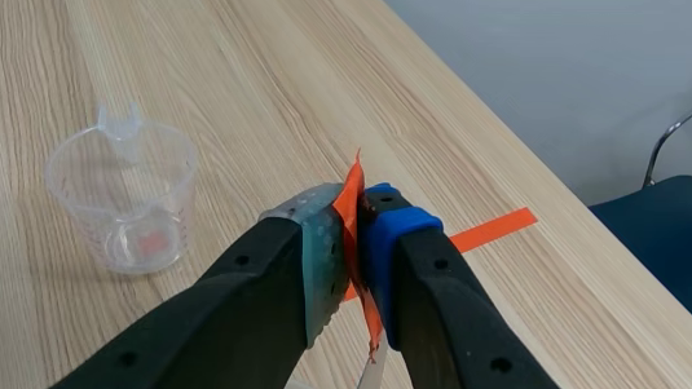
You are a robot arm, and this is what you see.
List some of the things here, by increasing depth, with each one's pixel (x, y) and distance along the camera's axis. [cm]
1. clear plastic cup: [127, 185]; 43.7 cm
2. orange tape strip: [466, 241]; 47.0 cm

